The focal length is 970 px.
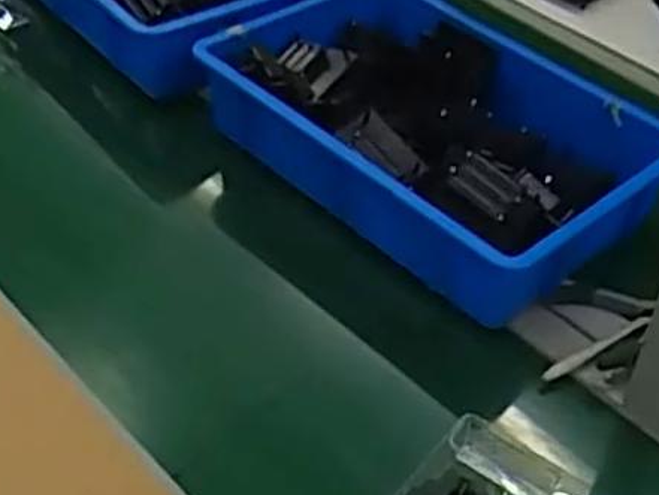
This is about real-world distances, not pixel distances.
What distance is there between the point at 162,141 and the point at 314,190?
24.8 centimetres

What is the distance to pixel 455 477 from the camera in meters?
0.688

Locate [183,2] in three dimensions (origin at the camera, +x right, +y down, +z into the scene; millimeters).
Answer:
(-152, -256, 1038)

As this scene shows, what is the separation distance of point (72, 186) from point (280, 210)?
0.743 feet

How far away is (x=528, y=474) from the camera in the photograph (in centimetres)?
68.6

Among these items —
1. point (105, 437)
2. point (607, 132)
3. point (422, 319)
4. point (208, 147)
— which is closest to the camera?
point (105, 437)

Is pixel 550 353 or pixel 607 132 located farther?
pixel 607 132

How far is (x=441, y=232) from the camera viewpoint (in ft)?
2.544

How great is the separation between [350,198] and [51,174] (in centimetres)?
36.2

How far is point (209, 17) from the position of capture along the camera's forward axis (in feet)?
3.380

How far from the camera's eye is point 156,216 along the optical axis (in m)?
0.973

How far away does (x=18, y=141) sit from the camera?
1.086 meters

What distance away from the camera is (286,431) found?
82.7 centimetres

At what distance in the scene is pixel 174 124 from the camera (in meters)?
1.069

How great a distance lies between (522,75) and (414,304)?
27.3cm

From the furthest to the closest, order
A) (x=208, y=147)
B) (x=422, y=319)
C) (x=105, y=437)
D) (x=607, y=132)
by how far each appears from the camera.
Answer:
(x=208, y=147) → (x=607, y=132) → (x=422, y=319) → (x=105, y=437)

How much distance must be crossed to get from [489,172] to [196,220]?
292mm

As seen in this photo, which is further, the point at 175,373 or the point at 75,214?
the point at 75,214

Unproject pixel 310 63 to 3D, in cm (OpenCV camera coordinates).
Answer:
(-1.9, -18.7, 99.8)

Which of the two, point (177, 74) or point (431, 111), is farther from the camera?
point (177, 74)

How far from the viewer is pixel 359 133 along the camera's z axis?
0.926 meters

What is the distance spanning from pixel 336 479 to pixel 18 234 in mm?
479

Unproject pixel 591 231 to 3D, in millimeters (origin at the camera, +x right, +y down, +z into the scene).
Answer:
(223, -14, 818)
